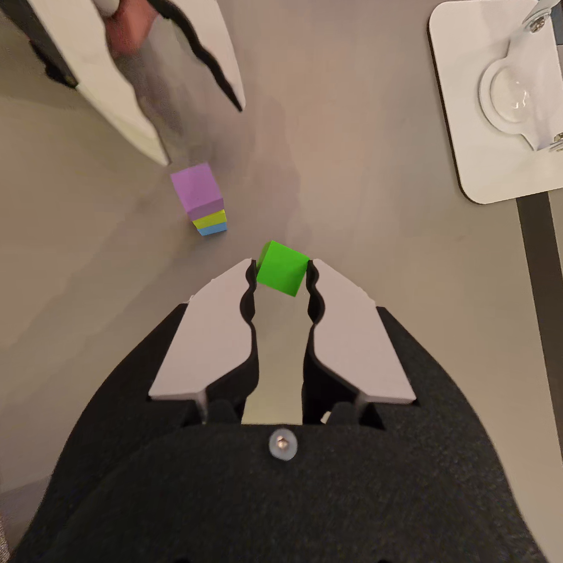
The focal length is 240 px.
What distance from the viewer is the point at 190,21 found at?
0.14 metres

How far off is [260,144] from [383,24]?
19.3 centimetres

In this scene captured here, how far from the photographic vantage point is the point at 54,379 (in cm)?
20.5

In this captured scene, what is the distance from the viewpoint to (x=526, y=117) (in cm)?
26.8

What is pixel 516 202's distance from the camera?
28.0 cm

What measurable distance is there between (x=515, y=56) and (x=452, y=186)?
0.552 feet

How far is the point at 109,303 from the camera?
0.698 feet

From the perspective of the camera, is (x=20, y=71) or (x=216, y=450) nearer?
(x=216, y=450)

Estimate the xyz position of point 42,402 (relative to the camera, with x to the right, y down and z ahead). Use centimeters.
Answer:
(-20.6, 10.4, 20.4)

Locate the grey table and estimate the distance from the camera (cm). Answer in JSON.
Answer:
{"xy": [335, 152], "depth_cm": 24.7}

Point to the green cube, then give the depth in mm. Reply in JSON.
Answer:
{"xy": [281, 268], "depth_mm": 135}

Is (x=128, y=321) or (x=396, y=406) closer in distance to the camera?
(x=396, y=406)

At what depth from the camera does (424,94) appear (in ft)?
0.86

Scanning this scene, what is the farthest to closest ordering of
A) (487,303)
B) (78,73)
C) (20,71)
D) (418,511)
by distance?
1. (487,303)
2. (20,71)
3. (78,73)
4. (418,511)

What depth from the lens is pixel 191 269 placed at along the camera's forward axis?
22.4cm

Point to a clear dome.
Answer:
(499, 100)

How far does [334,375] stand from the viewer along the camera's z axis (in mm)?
67

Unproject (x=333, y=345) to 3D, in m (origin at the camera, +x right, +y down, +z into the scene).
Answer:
(0.017, 0.021, 0.076)

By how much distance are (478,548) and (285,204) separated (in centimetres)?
23.6

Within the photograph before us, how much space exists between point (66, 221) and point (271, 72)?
0.24 m
